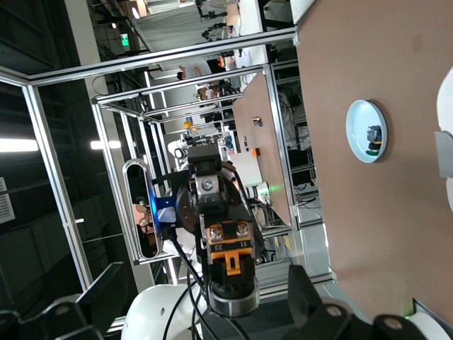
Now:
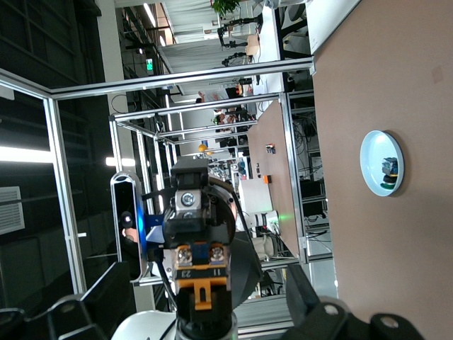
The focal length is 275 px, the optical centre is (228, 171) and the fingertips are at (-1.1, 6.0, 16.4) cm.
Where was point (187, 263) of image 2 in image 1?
[218, 239]
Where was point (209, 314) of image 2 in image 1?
[238, 278]
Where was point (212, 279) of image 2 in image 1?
[240, 250]
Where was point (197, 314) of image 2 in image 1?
[228, 278]
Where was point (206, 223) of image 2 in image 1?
[227, 204]
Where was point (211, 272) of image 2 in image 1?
[238, 244]
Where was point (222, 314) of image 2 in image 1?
[248, 277]
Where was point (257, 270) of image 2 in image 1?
[259, 241]
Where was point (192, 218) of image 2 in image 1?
[215, 201]
